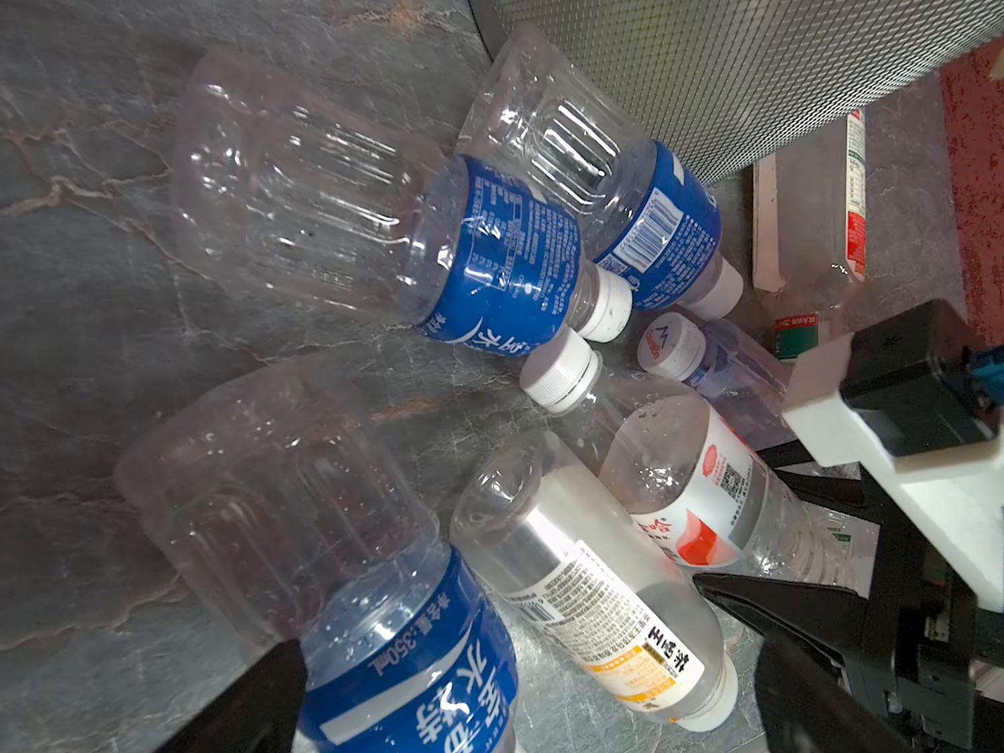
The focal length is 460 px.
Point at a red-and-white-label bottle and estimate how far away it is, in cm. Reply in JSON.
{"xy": [694, 493], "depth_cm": 19.5}
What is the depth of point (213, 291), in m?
0.162
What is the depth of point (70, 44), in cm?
14.8
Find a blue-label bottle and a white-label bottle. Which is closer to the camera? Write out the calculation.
Blue-label bottle: at (405, 689), depth ≈ 12.0 cm
White-label bottle: at (594, 605), depth ≈ 16.7 cm
Comparison: 12.0 < 16.7
Closer to the camera: blue-label bottle
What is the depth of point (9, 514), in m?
0.130
